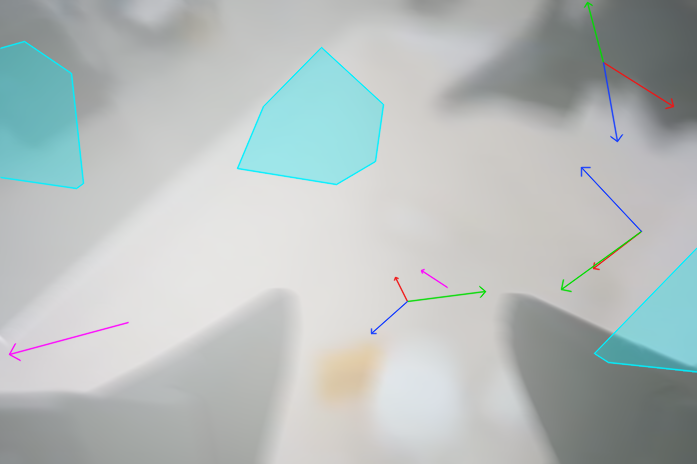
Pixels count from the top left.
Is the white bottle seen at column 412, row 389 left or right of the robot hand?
right

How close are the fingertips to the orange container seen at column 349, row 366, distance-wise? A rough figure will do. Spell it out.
twenty-six centimetres

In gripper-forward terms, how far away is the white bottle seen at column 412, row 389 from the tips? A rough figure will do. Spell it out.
ten centimetres

